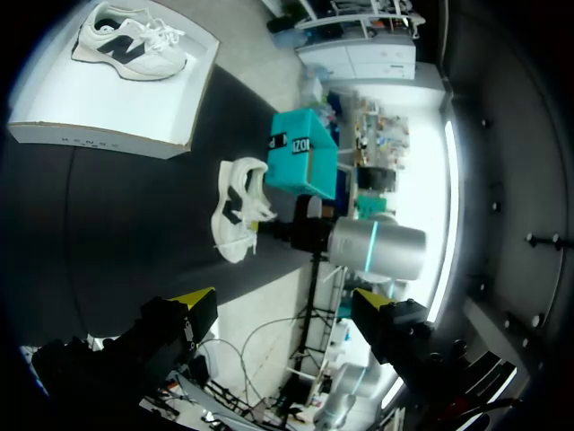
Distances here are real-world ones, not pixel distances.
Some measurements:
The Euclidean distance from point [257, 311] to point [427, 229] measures two hundred ninety-four centimetres.
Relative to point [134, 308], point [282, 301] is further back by two hundred thirty centimetres.
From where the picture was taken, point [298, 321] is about three hundred twenty-seven centimetres away.
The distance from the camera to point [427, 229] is two hundred fifty-nine centimetres.
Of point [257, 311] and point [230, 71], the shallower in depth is point [230, 71].
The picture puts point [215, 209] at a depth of forty-eight centimetres.
